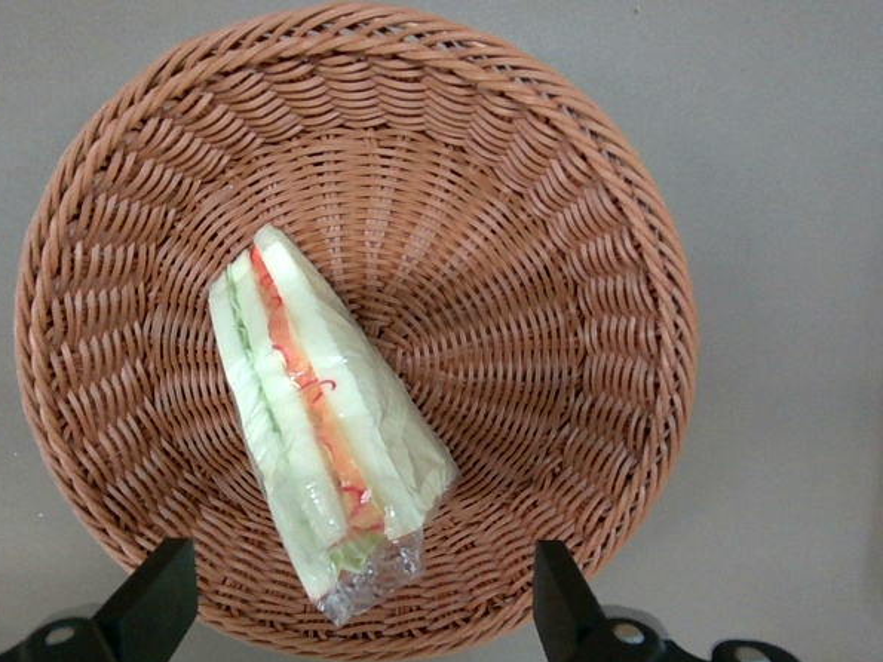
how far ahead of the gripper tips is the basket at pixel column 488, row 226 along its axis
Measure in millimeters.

123

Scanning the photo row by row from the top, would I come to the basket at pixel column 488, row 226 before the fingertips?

yes

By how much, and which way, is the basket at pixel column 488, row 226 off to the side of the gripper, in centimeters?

right 4.9

